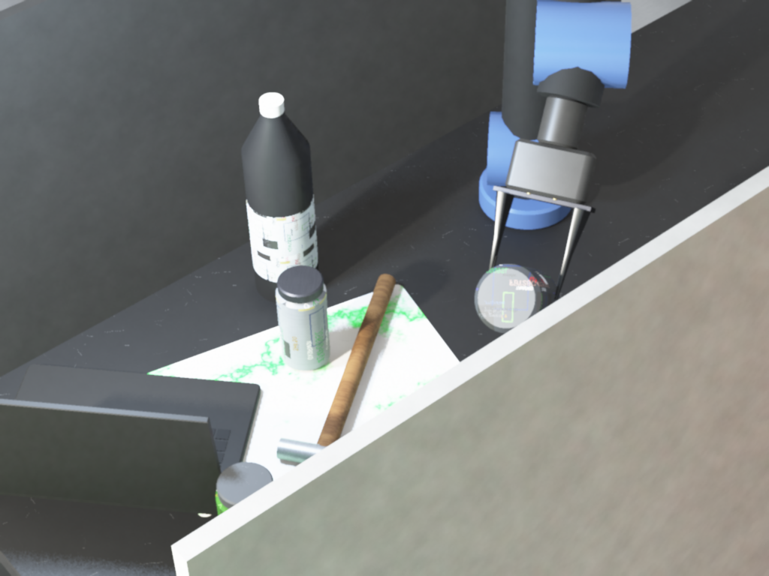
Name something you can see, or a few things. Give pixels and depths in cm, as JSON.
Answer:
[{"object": "jar", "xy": [512, 295], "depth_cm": 188.2}]

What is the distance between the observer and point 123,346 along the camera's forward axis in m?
2.096

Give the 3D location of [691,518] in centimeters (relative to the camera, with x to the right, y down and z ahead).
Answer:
(36.3, 27.3, 187.3)

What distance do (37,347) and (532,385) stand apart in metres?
1.267

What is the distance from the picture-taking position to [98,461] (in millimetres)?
1824

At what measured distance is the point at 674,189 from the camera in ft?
7.562

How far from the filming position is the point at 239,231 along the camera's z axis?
8.796 ft

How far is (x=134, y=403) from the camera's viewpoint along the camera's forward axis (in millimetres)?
2004

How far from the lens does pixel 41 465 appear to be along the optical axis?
1848mm

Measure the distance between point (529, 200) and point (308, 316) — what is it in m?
0.428

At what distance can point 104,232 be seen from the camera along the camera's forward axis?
2.474 metres

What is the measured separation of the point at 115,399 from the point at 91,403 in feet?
0.100

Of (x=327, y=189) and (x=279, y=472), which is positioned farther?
(x=327, y=189)

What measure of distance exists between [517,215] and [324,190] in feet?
2.045

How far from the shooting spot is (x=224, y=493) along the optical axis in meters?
1.743

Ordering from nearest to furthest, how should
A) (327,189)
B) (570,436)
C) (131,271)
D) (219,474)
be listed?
(570,436) < (219,474) < (131,271) < (327,189)

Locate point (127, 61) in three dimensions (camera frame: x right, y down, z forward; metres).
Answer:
(-0.377, -0.333, 2.317)

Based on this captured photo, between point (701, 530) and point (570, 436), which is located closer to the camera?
point (570, 436)
